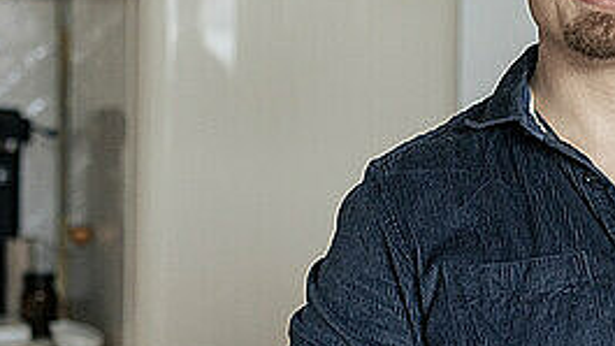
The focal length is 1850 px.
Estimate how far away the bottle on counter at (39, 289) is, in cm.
361.1
